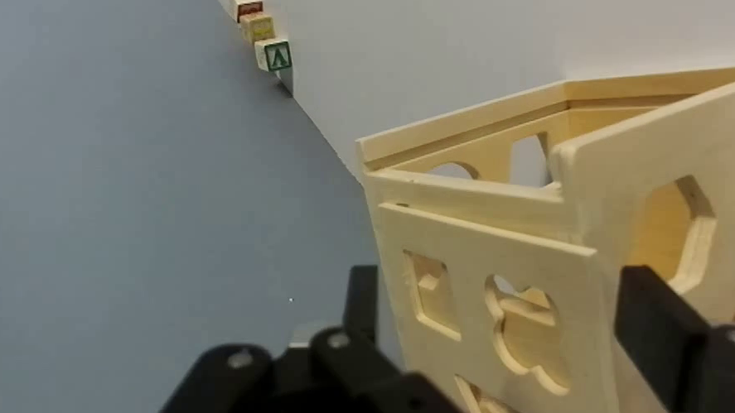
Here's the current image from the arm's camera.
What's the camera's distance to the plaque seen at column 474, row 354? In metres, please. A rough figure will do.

The estimated depth of the plaque seen at column 474, row 354 from the camera is 0.25 metres.

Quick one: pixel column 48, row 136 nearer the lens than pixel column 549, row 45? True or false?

False.

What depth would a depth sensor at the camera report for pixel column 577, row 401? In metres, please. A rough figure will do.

The depth of pixel column 577, row 401 is 0.20 metres.

